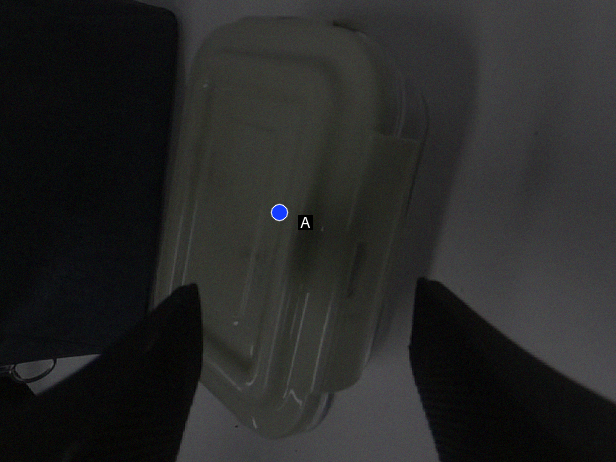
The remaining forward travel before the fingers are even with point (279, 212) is five centimetres.
